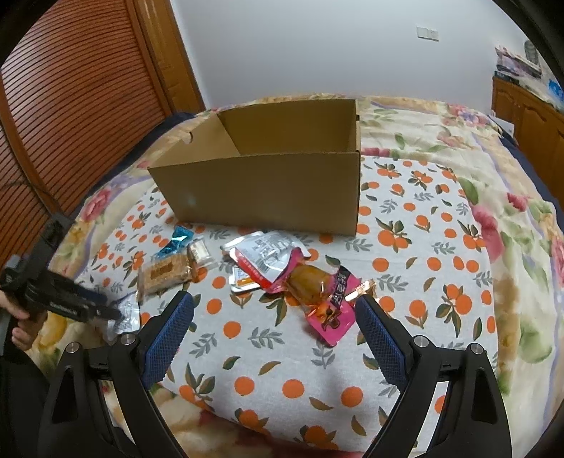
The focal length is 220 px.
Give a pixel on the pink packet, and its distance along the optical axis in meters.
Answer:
[330, 301], 0.208 meters

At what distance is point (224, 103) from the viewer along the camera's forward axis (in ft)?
5.78

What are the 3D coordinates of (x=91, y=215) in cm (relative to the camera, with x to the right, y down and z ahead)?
(-51.9, -4.0, 43.6)

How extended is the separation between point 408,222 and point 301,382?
254 mm

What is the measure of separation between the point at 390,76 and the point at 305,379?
6.019 ft

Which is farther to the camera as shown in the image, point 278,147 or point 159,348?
point 278,147

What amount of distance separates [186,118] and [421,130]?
966 millimetres

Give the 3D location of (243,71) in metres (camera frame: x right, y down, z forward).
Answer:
(-0.307, -1.323, 1.496)

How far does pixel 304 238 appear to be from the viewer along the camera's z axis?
30.1 cm

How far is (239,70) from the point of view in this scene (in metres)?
1.49

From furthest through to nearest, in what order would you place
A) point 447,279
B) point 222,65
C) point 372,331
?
point 222,65 → point 447,279 → point 372,331

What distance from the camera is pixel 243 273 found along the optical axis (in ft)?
0.87

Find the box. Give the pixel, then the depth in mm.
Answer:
[266, 185], 259 mm

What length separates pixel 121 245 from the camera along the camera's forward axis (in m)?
0.37

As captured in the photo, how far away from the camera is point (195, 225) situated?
0.36 meters

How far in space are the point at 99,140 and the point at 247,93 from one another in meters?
1.42

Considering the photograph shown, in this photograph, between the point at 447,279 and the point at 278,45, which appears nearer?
the point at 447,279

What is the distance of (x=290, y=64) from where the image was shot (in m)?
1.37

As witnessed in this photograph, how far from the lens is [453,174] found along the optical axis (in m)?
0.33
